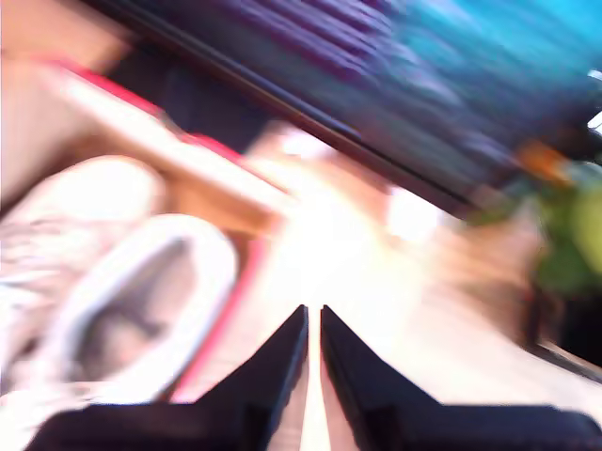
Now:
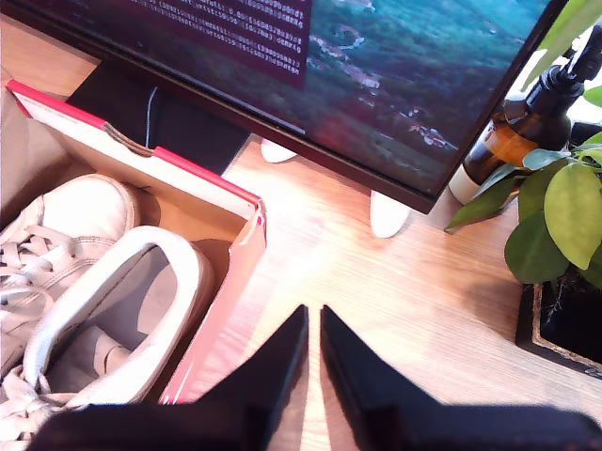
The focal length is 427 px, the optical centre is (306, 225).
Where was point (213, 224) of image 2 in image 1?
[232, 213]
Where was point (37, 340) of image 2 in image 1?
[60, 326]
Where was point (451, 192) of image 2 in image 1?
hidden
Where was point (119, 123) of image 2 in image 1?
hidden
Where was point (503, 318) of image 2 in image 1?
[513, 322]
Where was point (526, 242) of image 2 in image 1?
[557, 252]
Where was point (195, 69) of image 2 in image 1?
[235, 56]
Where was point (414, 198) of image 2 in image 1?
[450, 202]
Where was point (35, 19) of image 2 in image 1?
out of view
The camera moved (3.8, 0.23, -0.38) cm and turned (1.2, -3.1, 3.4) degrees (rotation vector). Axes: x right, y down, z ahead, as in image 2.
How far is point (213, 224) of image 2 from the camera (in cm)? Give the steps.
In image 1: (232, 213)
Lens distortion: small
With the camera's turn undone = (232, 213) rotated by (-1.2, 3.1, -3.4) degrees = (255, 226)
Disparity in x = 255 - 213 = 42 px
Pixels from centre = 255 - 306 = -51 px
Depth = (focal length * move right - pixels from centre * move ahead) / disparity = (427 * 3.8 - (-51) * (-0.38)) / 42 = (1622.6 - 19.38) / 42 = 1603.22 / 42 = 38.2 cm
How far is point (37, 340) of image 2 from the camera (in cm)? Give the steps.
In image 1: (60, 326)
Lens distortion: small
With the camera's turn undone = (60, 326) rotated by (-1.2, 3.1, -3.4) degrees = (95, 346)
Disparity in x = 95 - 37 = 58 px
Pixels from centre = 95 - 306 = -211 px
Depth = (focal length * move right - pixels from centre * move ahead) / disparity = (427 * 3.8 - (-211) * (-0.38)) / 58 = (1622.6 - 80.18) / 58 = 1542.42 / 58 = 26.6 cm
